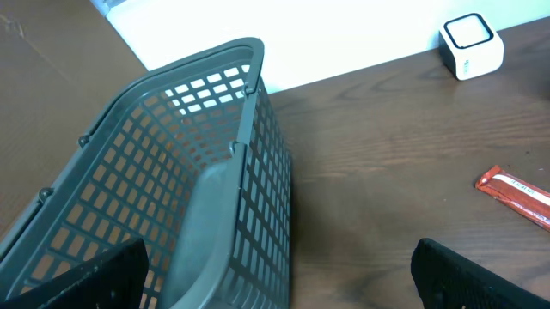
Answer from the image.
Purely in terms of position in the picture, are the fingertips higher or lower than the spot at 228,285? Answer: Higher.
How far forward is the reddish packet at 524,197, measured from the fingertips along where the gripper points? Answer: 24.7 centimetres.
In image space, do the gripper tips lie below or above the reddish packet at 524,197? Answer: Below.
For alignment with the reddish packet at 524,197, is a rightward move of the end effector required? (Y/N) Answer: Y
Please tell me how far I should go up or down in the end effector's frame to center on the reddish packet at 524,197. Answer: 15.0 centimetres down.
